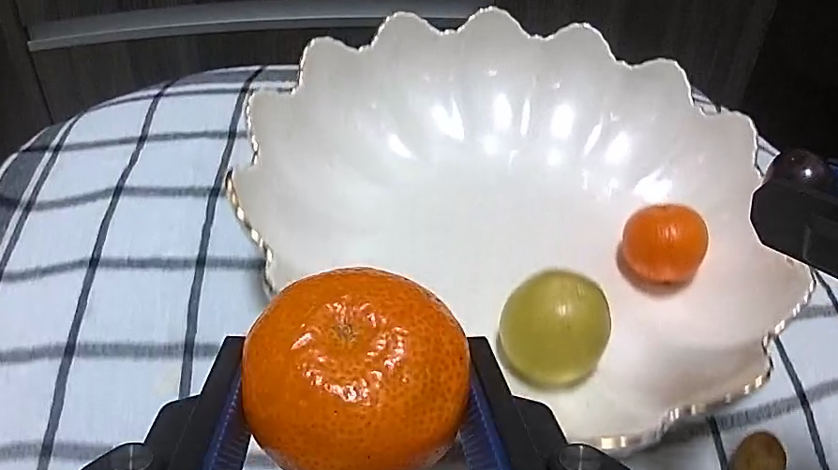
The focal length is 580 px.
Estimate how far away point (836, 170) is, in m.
0.12
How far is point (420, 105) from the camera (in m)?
0.35
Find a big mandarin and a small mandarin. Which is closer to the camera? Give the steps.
Big mandarin: at (352, 360), depth: about 9.5 cm
Small mandarin: at (665, 238), depth: about 25.2 cm
Compare the depths: 9.5 < 25.2
Answer: big mandarin
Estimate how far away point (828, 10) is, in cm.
48.9
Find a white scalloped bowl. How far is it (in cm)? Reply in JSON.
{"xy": [478, 157], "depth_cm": 34.6}
